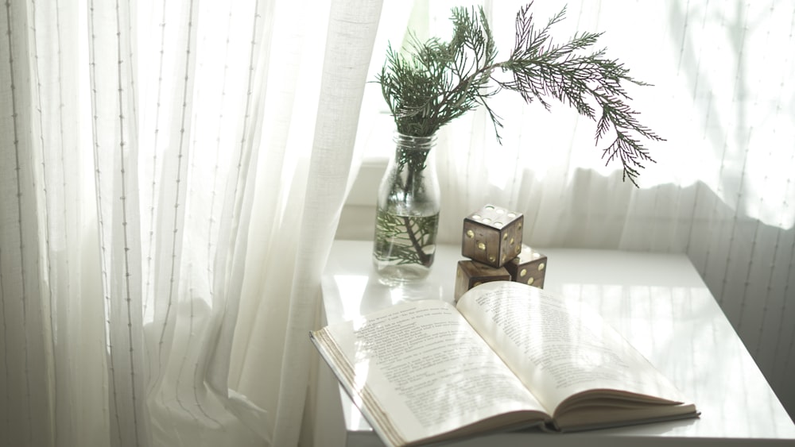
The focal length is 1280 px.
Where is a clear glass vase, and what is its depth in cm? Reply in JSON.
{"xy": [408, 212], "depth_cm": 122.8}
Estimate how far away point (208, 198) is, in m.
1.232
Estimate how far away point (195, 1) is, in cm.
113.6
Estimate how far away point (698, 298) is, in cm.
129.4
